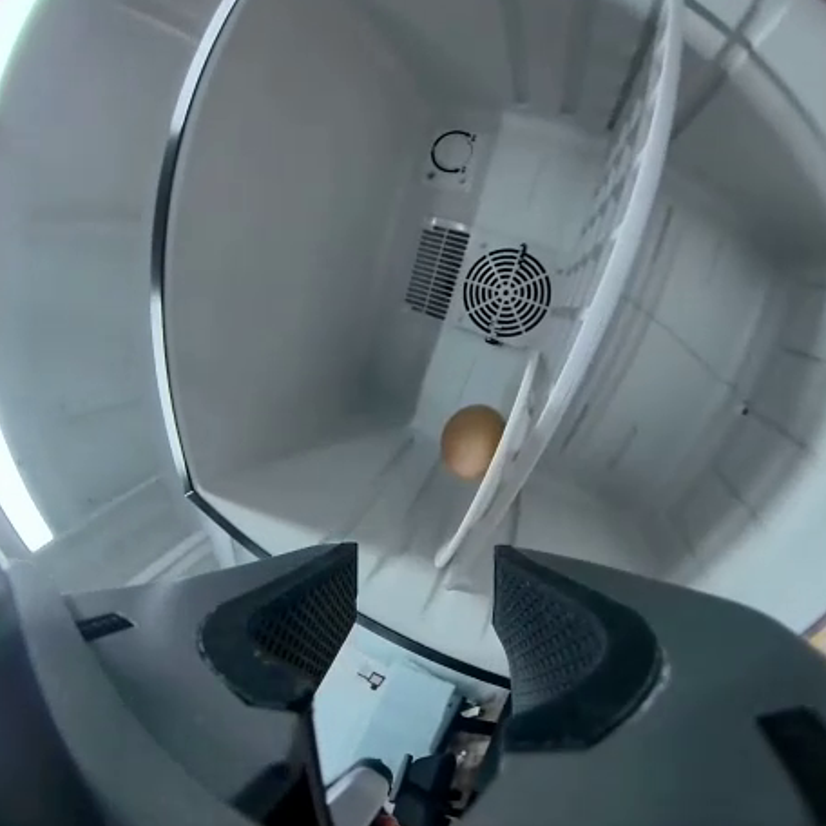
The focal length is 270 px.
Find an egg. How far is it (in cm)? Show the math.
Pixel: (471, 441)
Opposite edges: (455, 474), (484, 404)
Span in pixels = sqrt((484 - 455)^2 + (474 - 404)^2) = 76 px
Physical span ≈ 4.7 cm
Distance from the camera = focal length * physical span / span in pixels = 270 * 4.7 / 76 = 16.7 cm
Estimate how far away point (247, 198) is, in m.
0.120
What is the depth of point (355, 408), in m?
0.313
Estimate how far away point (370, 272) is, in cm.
25.3
